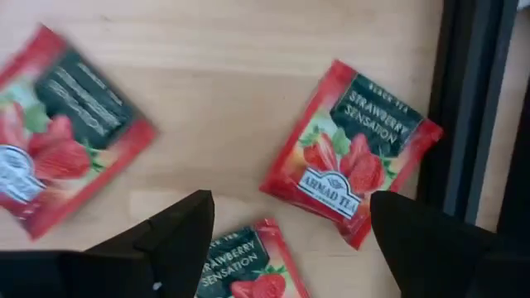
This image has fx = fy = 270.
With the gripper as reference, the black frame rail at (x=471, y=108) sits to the right.
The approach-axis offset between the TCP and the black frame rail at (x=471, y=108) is 33 mm.
